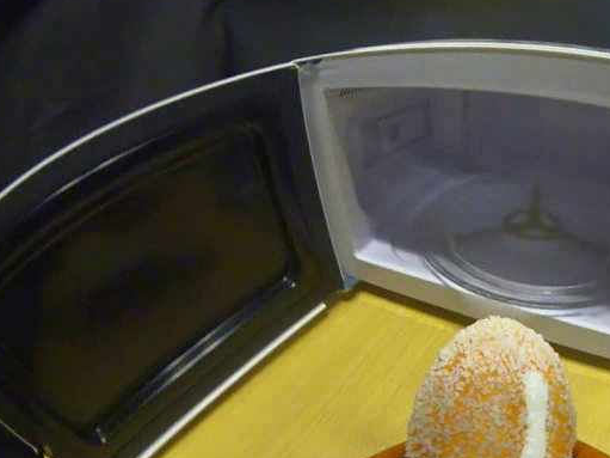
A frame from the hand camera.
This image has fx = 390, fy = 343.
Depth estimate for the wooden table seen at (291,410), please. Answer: 26.7 centimetres
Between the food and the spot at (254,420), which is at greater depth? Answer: the spot at (254,420)
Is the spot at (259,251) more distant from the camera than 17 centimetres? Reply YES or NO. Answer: YES
